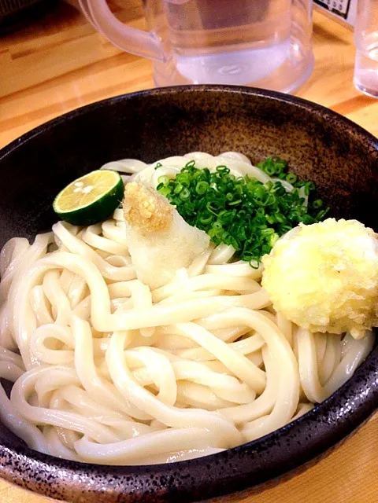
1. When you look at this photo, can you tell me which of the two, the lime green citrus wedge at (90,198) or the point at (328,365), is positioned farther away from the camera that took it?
lime green citrus wedge at (90,198)
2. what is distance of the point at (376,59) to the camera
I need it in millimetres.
454
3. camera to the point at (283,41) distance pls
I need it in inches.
18.8
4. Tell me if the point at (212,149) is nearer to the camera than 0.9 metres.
yes
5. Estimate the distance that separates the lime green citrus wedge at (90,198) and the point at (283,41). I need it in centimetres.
18.1
